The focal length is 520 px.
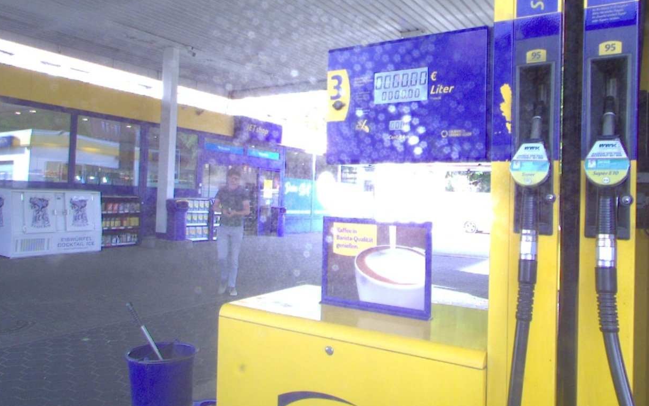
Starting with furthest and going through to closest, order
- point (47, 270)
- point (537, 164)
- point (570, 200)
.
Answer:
point (47, 270), point (570, 200), point (537, 164)

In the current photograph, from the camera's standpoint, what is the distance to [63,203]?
401 inches

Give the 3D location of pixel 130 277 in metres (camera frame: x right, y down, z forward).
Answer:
(-3.18, 1.16, 8.57)

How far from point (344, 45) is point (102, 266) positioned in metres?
8.82

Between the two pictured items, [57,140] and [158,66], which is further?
[57,140]

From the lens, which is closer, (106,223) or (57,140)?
(106,223)

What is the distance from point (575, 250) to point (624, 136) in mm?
6974

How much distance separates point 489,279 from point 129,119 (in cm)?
879

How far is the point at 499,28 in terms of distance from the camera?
118 centimetres

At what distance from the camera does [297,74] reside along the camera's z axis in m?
14.8

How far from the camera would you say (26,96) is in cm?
1022

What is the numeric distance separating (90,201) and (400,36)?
10.5 m

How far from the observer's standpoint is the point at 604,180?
1.17 meters

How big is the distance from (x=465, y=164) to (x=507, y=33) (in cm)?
38

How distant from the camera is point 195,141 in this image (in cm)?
1721

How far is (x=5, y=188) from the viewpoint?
9.44m

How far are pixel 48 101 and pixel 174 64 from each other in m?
2.96

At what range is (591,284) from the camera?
742 centimetres

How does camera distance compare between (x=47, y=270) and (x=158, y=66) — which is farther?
(x=158, y=66)

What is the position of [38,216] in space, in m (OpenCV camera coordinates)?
(-5.32, 0.23, 9.67)

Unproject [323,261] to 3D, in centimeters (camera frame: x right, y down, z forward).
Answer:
(-3, 127, 1183)

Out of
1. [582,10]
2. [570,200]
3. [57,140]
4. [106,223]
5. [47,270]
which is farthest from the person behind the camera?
[57,140]

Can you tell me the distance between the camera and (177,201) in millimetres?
12024
